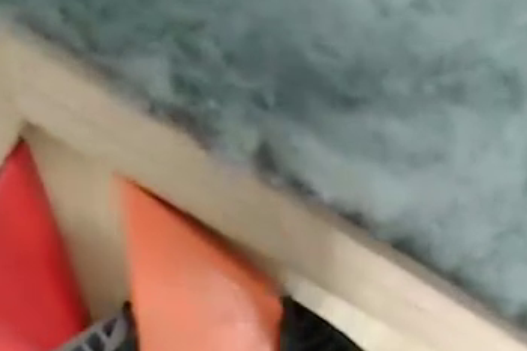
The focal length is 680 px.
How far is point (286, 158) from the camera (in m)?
0.109
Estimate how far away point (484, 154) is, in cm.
11.1
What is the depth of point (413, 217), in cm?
11.7
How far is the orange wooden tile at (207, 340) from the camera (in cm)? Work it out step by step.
Real span ≈ 2.3 cm
Endpoints: (142, 347), (278, 334)
Span in the image = sqrt((278 - 142)^2 + (347 - 334)^2) = 137 px
Depth = focal length * real span / span in the image = 680 * 2.3 / 137 = 11.4 cm
